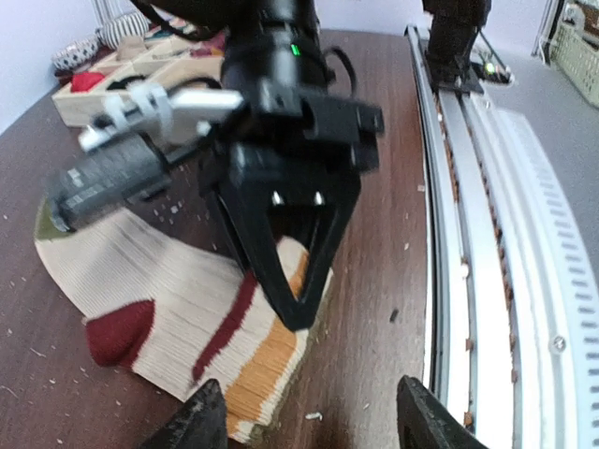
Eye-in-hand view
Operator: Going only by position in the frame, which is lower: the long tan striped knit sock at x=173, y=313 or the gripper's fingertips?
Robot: The gripper's fingertips.
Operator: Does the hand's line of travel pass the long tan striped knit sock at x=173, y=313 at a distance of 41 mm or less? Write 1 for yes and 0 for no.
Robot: 0
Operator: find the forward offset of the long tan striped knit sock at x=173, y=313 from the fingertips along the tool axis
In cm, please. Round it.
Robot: 7 cm.
